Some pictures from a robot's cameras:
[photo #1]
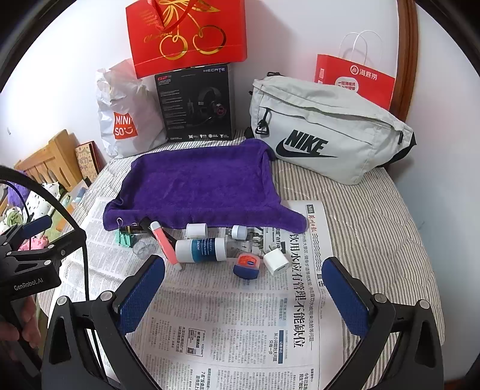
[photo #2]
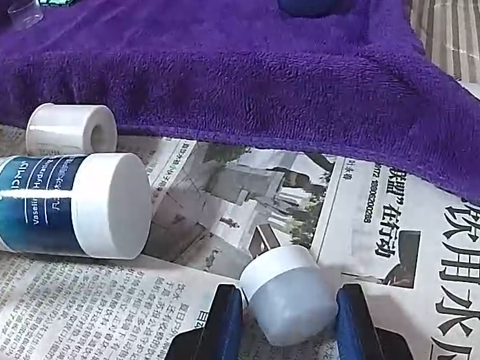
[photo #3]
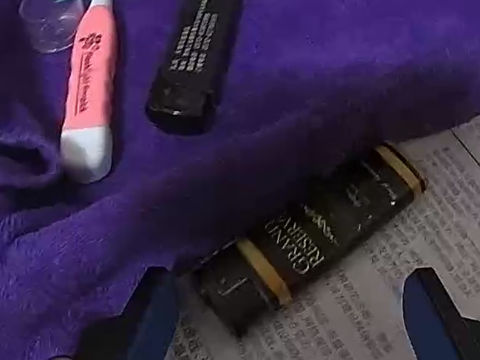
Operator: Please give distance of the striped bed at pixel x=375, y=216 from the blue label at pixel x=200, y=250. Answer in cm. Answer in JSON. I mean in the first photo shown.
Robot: {"estimate_cm": 35.2}
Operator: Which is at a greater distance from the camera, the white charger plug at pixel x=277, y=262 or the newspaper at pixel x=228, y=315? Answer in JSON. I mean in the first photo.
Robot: {"estimate": "white charger plug"}
